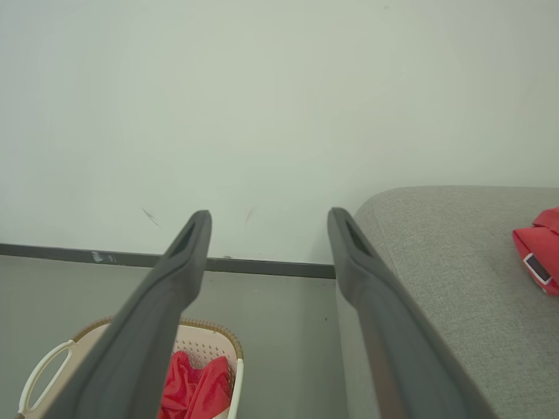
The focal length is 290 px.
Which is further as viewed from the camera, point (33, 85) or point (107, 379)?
point (33, 85)

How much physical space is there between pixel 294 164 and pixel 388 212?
0.771ft

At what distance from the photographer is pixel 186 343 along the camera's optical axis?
1.667 feet

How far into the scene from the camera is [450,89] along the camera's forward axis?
0.51 m

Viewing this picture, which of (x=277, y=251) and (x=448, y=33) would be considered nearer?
(x=448, y=33)

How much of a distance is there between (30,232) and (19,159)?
24.8 centimetres

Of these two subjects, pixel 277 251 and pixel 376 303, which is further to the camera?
pixel 277 251

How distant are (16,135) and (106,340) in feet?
2.73

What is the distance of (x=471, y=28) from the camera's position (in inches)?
18.10

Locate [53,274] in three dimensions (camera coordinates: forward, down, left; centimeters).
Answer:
(78.1, 18.8, 65.1)

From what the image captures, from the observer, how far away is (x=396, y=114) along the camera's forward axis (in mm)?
541

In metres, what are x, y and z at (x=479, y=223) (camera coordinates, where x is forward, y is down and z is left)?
(0.377, 0.017, -0.245)

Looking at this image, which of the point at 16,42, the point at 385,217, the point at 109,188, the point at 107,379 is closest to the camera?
the point at 107,379

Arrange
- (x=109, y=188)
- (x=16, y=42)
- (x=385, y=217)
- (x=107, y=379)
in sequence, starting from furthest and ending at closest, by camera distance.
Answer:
(x=109, y=188), (x=16, y=42), (x=385, y=217), (x=107, y=379)

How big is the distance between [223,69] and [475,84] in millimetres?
428

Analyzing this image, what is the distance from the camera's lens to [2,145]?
0.64 m

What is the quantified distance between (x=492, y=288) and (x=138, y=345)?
1.082 feet

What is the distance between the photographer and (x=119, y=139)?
0.61m

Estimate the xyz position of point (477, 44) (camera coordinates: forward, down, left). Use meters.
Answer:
(0.471, -0.258, -0.309)

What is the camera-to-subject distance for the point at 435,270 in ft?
1.07

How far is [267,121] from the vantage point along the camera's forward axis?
1.861 ft

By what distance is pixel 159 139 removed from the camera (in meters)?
0.60

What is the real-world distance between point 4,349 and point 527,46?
1153 mm
